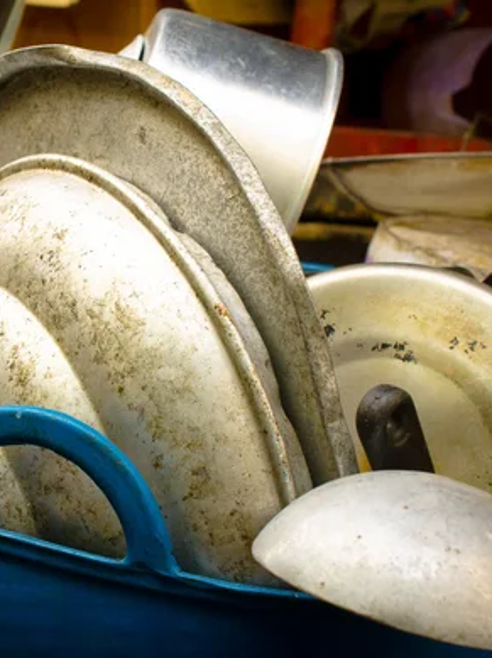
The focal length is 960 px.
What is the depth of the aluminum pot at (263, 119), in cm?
71.5
